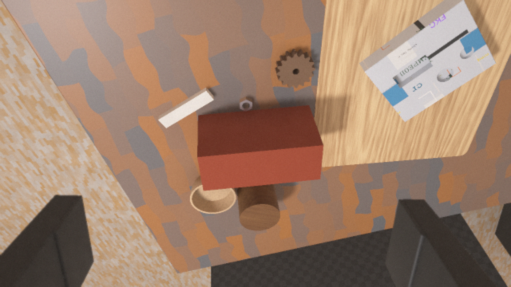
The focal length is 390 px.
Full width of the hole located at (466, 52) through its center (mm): 14
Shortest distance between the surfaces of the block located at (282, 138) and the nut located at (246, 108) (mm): 4
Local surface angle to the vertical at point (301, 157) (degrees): 90
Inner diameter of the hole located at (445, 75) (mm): 17
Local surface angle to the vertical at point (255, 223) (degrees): 90
